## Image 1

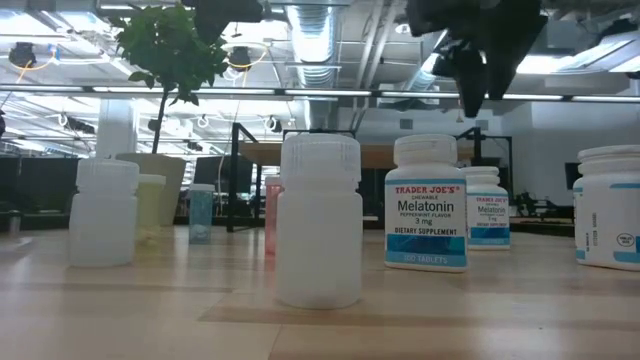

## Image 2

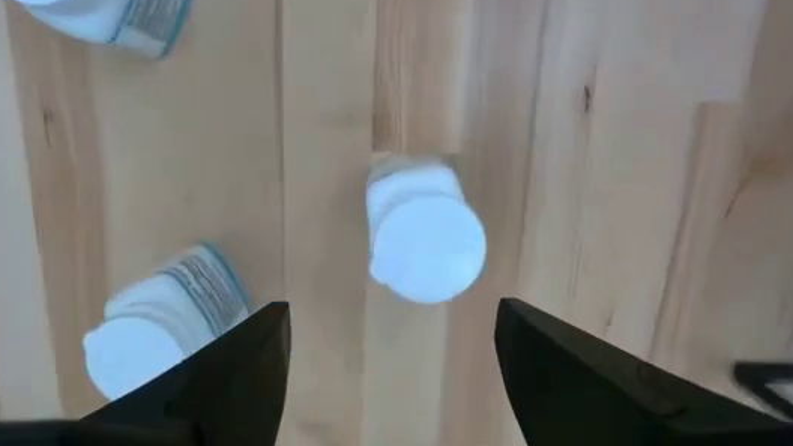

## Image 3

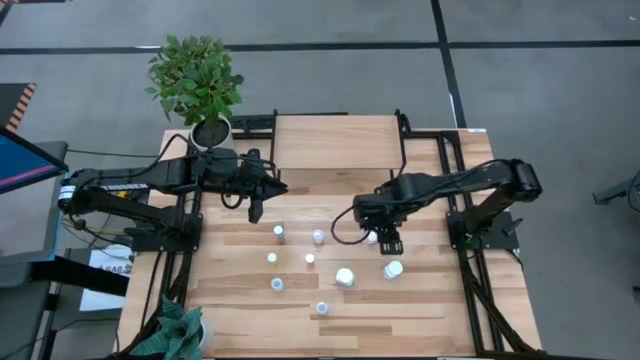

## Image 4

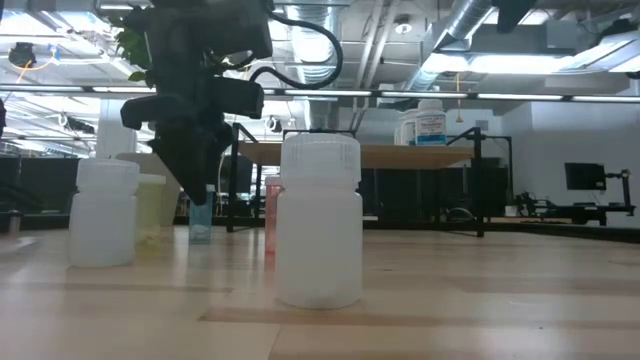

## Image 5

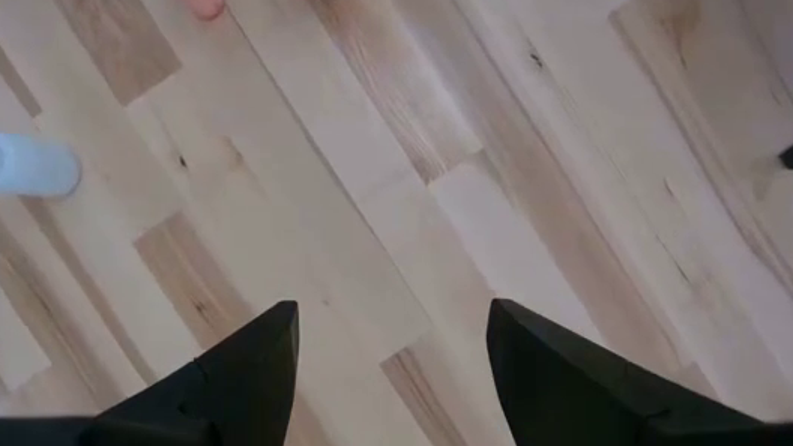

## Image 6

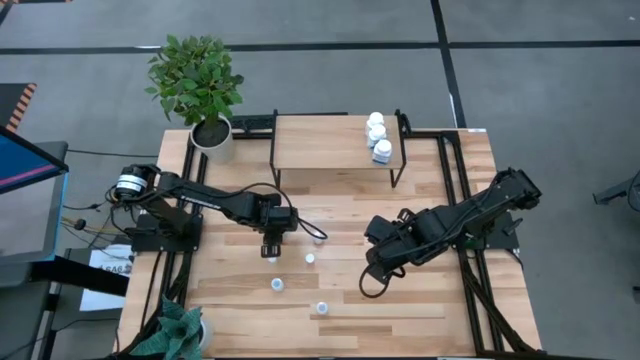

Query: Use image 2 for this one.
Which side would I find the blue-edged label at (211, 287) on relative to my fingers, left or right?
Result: Left
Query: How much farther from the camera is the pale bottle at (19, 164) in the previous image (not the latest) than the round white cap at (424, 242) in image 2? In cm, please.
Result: 8.6 cm
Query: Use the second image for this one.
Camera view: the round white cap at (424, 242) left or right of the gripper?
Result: Right
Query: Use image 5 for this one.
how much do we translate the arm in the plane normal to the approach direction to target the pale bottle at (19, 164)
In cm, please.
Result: Left: 18.3 cm, up: 0.4 cm
